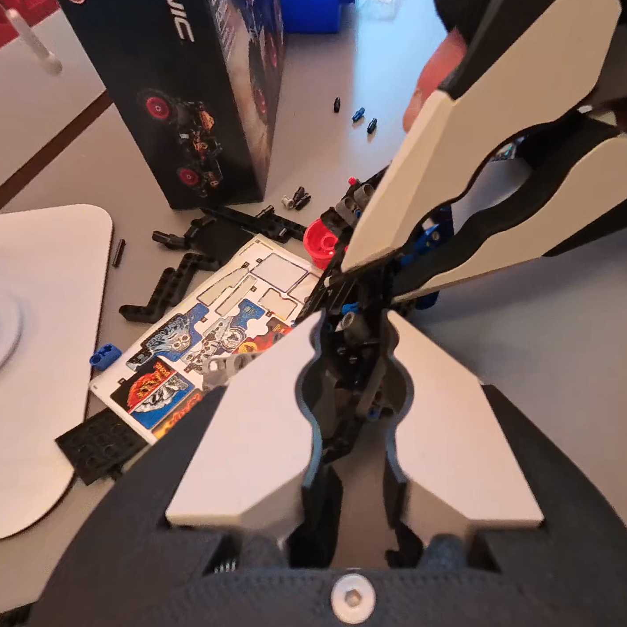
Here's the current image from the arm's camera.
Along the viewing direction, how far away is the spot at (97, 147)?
350 mm
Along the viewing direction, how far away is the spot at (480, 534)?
54 mm
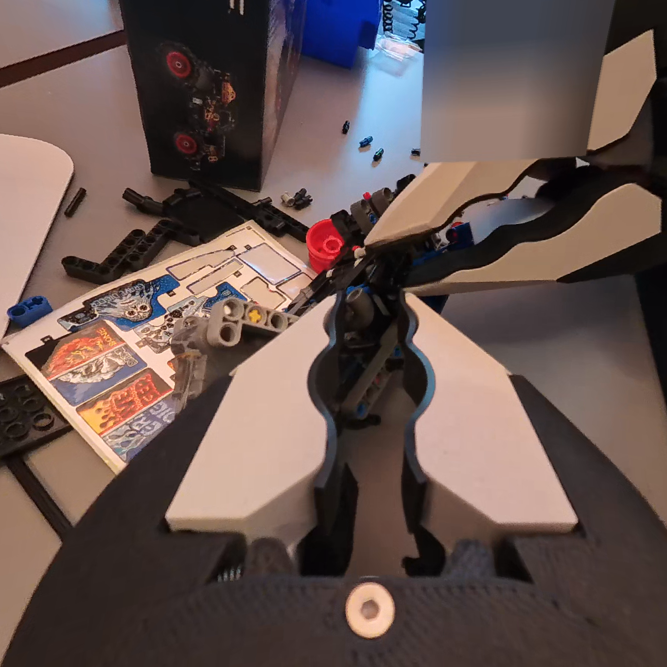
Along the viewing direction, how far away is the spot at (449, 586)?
50 mm
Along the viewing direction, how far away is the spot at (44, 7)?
385 mm
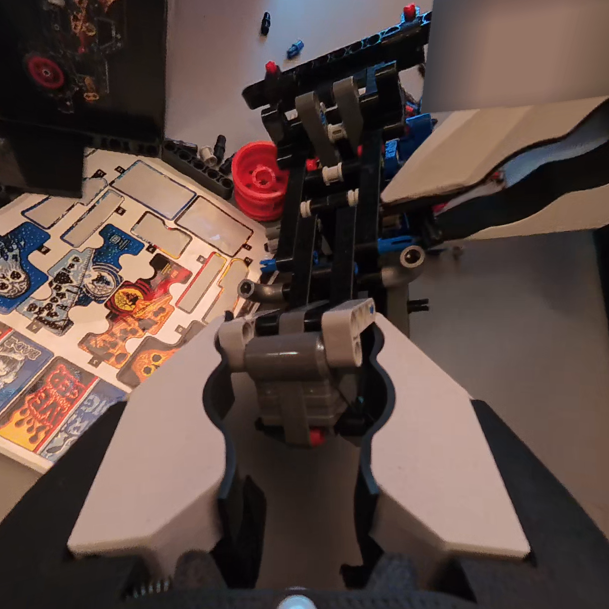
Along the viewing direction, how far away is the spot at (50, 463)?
121 mm
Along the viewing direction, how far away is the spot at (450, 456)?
74 mm
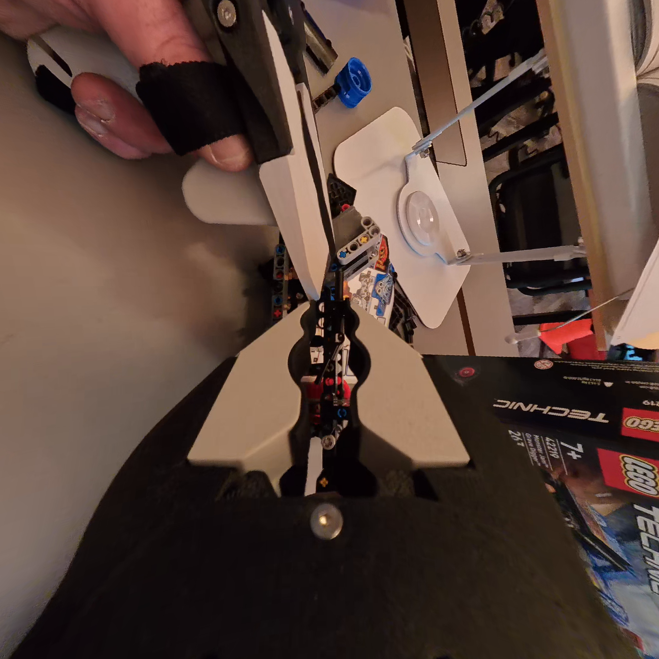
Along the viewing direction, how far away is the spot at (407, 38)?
352 mm
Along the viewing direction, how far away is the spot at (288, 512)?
50 mm
